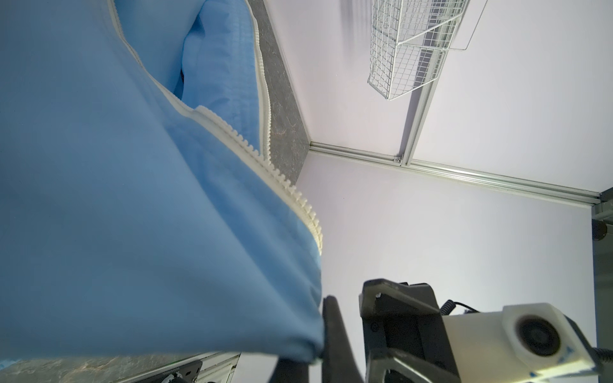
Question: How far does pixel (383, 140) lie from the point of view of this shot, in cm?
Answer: About 78.7 cm.

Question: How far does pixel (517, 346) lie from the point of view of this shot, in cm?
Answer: About 14.0 cm.

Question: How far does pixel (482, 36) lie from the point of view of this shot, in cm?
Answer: About 41.9 cm.

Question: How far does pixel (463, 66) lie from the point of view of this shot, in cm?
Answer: About 47.9 cm.

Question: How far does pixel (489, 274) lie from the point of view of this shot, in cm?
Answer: About 65.7 cm.

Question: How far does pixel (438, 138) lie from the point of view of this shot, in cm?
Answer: About 68.2 cm.

